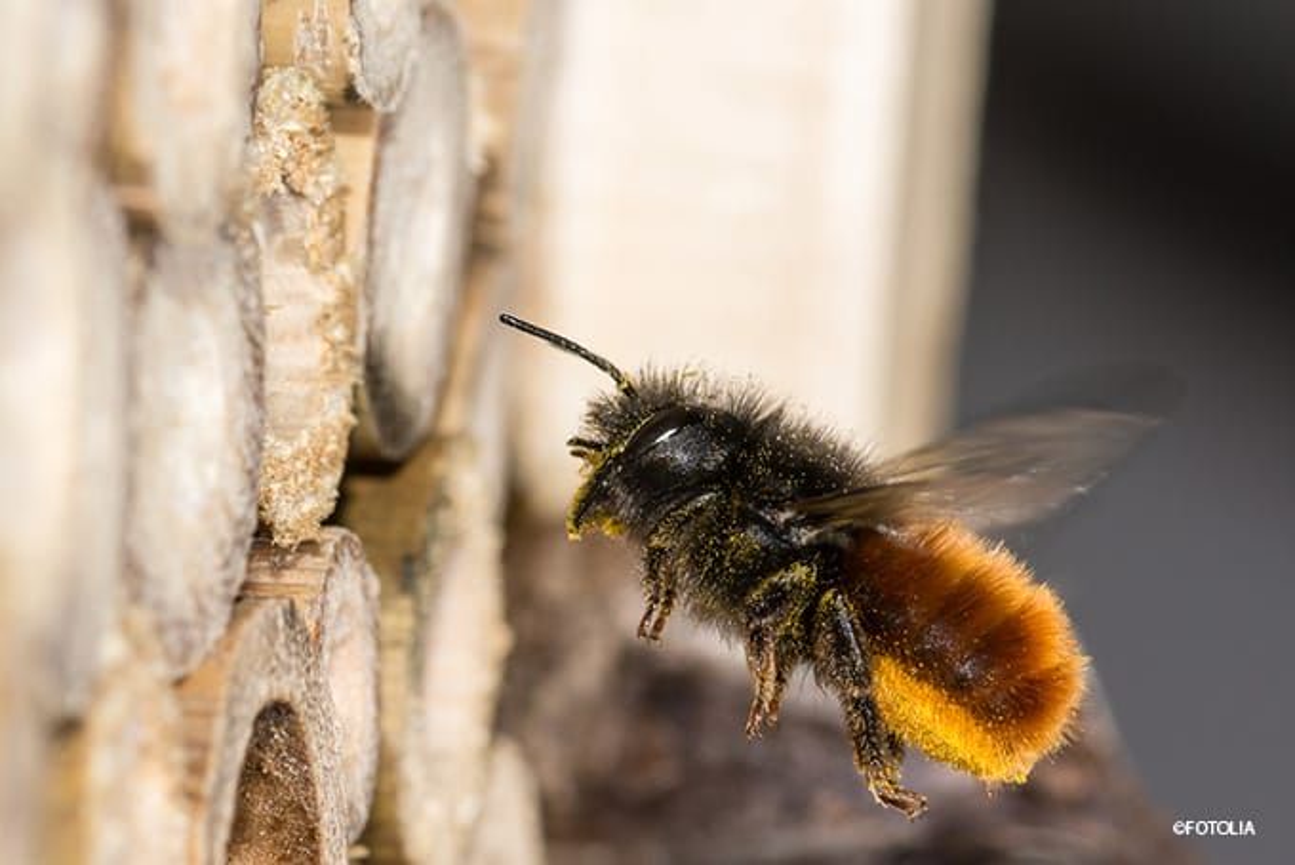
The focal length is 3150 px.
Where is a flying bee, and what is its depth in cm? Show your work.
Position in the image: (854, 561)
Edge pixels: (505, 321), (1082, 669)
Apparent size = √((1082 - 505)² + (669 - 321)²) = 674 px
Real size ≈ 1.4 cm
Distance = focal length · real size / apparent size = 3150 · 1.4 / 674 = 6.5 cm
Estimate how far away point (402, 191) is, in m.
0.066
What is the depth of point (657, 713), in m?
0.090
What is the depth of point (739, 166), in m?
0.095
